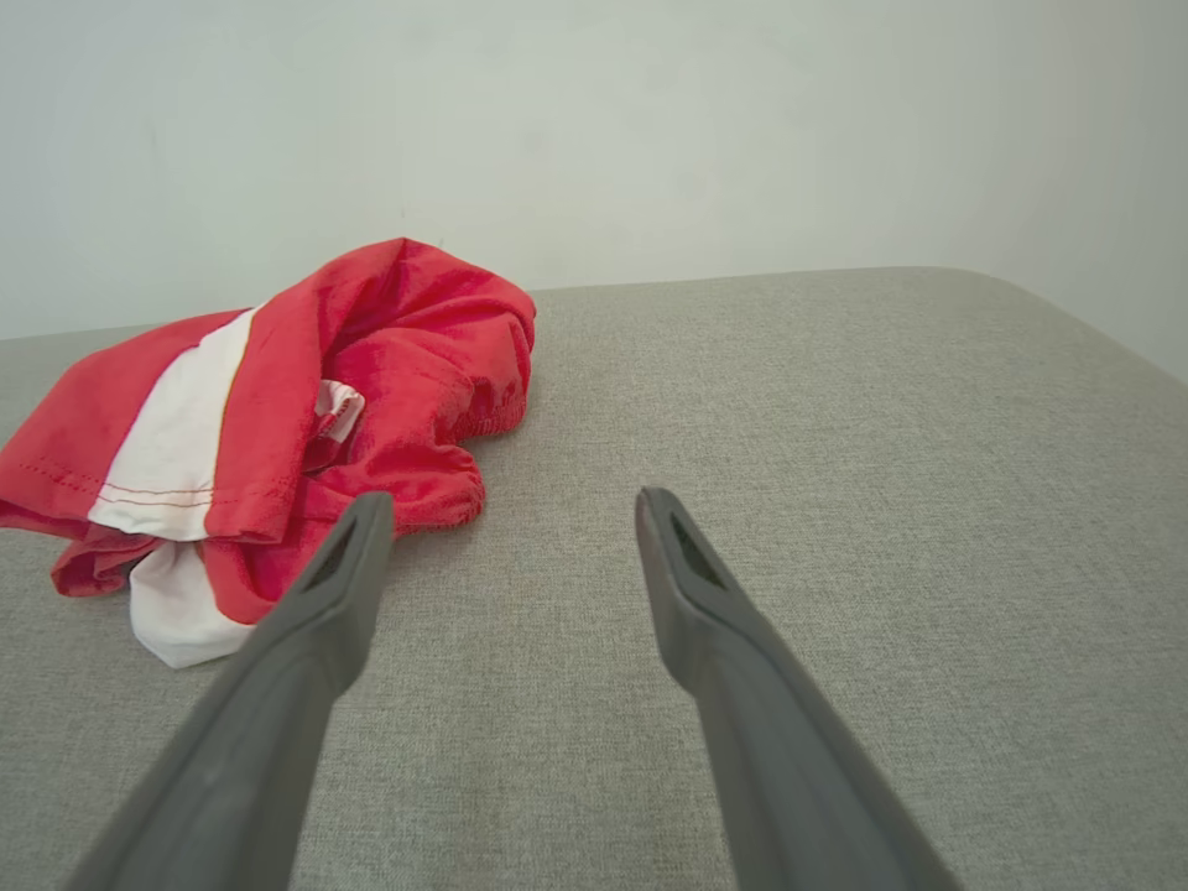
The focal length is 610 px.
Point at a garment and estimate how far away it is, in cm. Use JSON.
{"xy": [202, 443], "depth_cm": 21.8}
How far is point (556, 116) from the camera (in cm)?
56.5
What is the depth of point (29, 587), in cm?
25.4
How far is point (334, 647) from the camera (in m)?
0.085
